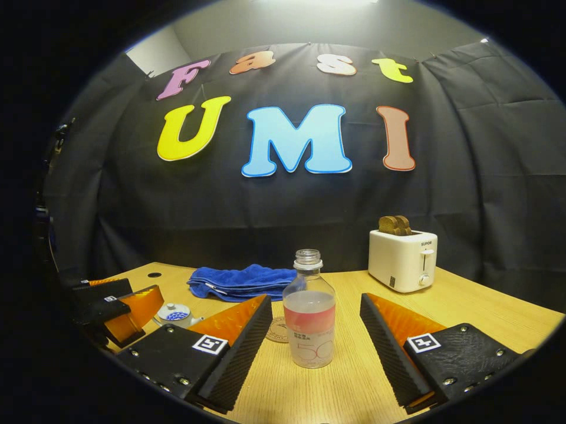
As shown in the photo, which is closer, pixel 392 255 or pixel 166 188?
pixel 392 255

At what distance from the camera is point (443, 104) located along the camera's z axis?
0.533m

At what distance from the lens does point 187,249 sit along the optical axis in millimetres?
660

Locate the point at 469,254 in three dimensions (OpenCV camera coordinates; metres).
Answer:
(0.770, 0.204, 0.485)

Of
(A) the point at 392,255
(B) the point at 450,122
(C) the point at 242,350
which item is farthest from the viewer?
(B) the point at 450,122

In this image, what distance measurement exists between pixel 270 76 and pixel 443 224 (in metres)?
1.008

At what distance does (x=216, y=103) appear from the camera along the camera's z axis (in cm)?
65.1

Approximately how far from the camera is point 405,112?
0.571 metres

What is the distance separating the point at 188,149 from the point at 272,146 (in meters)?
0.341

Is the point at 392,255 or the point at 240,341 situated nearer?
the point at 240,341

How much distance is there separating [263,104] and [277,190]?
0.407 meters

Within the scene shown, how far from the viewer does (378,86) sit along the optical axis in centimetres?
59.1

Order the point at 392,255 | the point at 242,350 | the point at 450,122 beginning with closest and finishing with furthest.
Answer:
the point at 242,350, the point at 392,255, the point at 450,122

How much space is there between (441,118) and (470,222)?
1.849ft

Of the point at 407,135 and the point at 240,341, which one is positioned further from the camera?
the point at 407,135

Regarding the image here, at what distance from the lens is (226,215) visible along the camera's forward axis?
0.630 m

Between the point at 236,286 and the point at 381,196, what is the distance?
0.541m

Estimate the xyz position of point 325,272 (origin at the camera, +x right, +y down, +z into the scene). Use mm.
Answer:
(138, 230, 594)

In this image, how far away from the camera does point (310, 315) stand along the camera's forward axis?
161mm

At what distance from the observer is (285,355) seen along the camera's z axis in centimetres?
21.1

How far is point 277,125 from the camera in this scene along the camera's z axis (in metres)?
0.618

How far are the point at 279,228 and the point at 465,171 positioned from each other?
2.745ft

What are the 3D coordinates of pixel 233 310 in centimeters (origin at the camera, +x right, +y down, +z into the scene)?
(-3.7, 7.6, 11.3)
